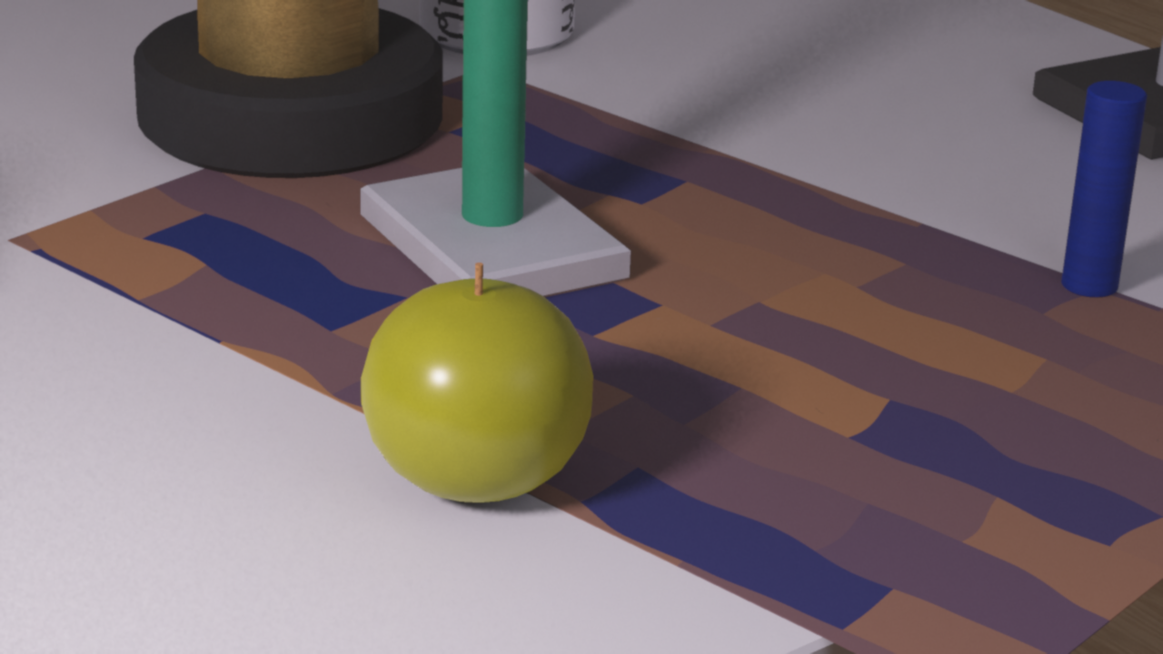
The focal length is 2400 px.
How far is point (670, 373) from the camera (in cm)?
84.6
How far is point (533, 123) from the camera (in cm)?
104.9
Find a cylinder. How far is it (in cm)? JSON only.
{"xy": [1103, 188], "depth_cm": 89.1}
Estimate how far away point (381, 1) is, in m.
1.19
